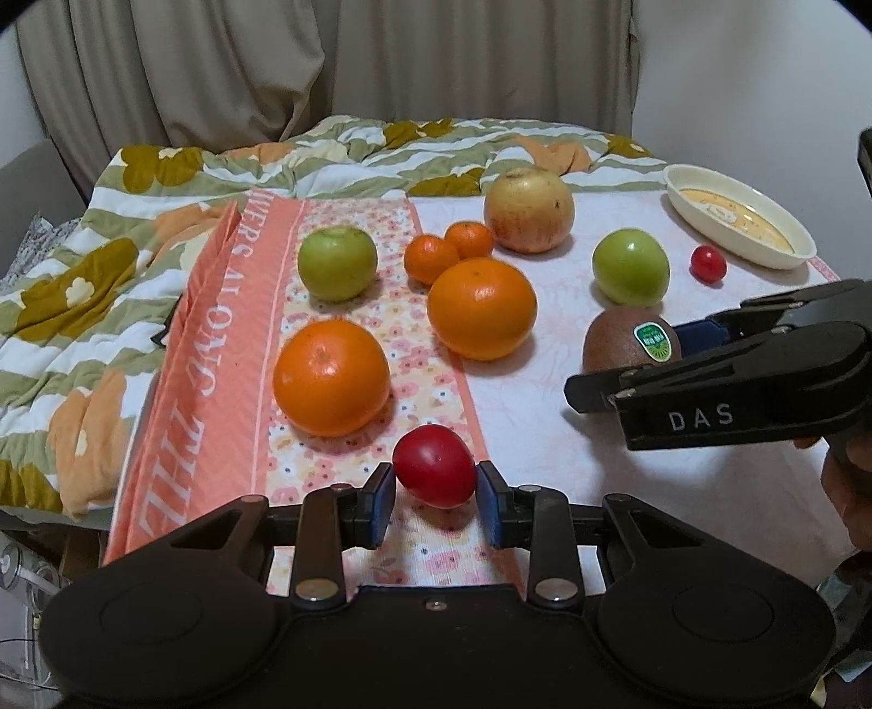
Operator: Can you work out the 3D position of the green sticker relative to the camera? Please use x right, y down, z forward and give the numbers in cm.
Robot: (10.2, -2.0, 17.3)
